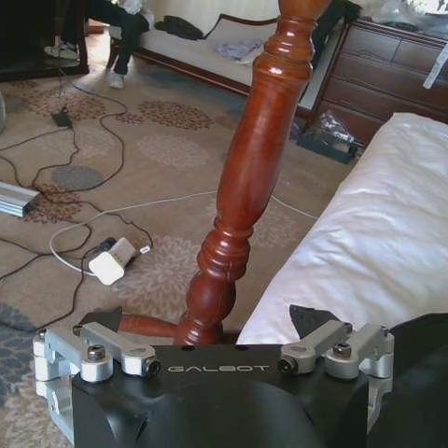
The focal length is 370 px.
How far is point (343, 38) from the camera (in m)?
2.65
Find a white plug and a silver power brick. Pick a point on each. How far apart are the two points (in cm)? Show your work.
White plug: pixel (108, 265), depth ≈ 121.7 cm
Silver power brick: pixel (2, 195), depth ≈ 145.8 cm
Offset across the image ≈ 54.0 cm
Depth offset = 145.8 - 121.7 = 24.1 cm
Total distance = √(offset across the image² + depth offset²) = √(54.0² + 24.1²) = 59.1 cm
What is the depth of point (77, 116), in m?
2.39
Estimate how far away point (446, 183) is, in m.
0.88
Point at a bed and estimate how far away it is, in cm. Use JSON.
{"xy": [382, 232], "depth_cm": 61.2}
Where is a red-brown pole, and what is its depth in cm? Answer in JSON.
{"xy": [247, 186], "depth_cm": 63.5}
